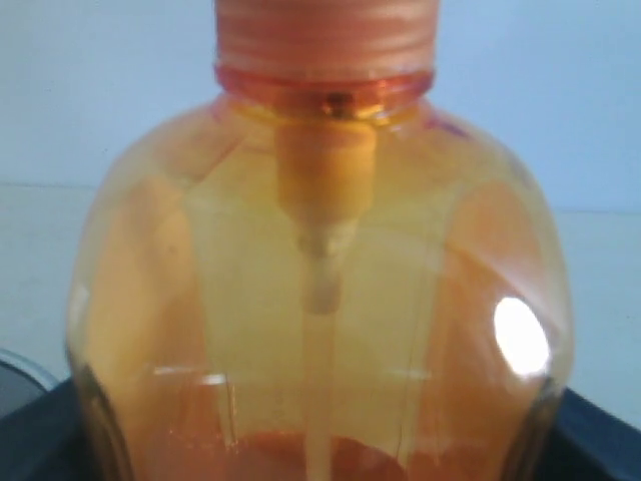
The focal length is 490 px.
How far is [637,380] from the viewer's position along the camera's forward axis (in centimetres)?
29.0

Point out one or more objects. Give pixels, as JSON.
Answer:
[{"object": "bottle", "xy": [322, 261]}]

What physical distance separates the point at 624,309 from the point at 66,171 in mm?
547

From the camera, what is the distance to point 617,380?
0.291m

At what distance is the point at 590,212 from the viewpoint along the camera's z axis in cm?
47.7

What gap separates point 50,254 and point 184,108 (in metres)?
0.183

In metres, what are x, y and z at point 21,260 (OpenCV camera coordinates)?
(-0.259, 0.037, 0.434)

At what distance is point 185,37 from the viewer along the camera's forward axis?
45.9 centimetres

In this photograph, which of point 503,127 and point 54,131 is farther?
point 54,131

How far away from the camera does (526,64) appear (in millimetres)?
428

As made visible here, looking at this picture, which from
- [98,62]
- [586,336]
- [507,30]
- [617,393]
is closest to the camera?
[617,393]

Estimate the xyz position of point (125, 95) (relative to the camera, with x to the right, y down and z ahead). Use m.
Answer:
(-0.193, -0.122, 0.496)

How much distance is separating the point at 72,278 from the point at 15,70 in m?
0.241

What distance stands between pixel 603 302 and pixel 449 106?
0.681 feet

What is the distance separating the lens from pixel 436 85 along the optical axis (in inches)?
17.65

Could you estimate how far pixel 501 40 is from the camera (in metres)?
0.422

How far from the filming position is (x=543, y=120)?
0.449 meters

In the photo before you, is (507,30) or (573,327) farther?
(507,30)
